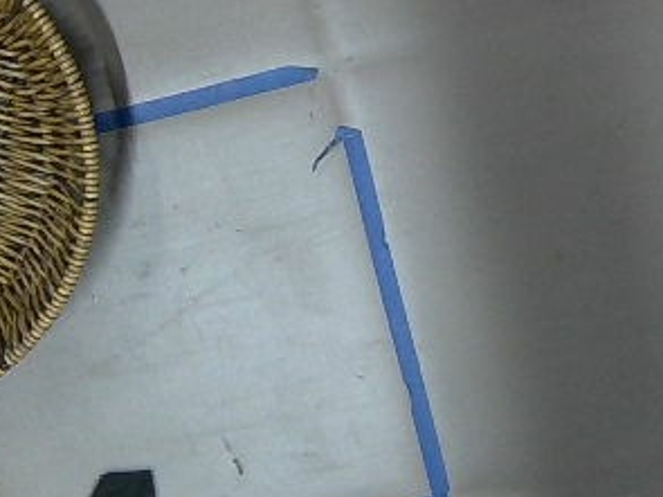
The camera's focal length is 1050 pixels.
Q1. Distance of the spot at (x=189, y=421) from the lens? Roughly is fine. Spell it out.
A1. twenty-two inches

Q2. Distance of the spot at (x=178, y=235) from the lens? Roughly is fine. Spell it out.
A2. twenty-one inches

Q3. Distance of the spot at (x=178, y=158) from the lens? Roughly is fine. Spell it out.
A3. twenty inches

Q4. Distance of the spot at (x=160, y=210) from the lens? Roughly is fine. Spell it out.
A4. twenty-one inches

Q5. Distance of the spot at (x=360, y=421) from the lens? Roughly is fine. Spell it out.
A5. twenty-two inches

